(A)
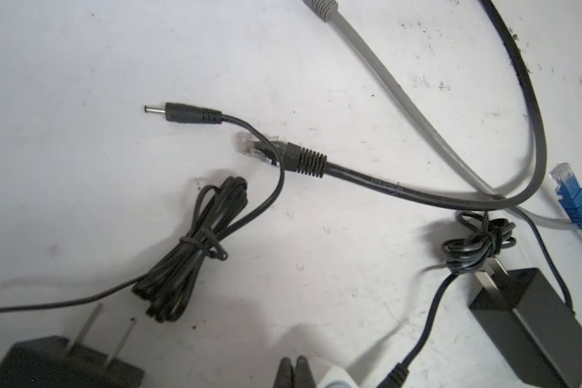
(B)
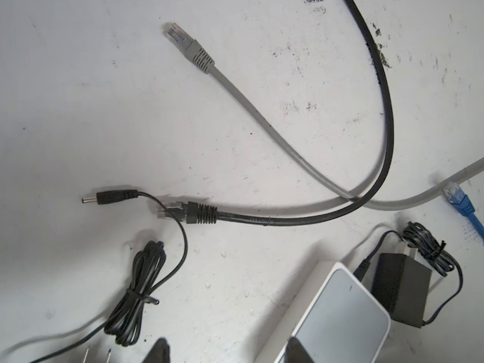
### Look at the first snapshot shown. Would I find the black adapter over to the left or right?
right

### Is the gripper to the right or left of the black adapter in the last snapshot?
left

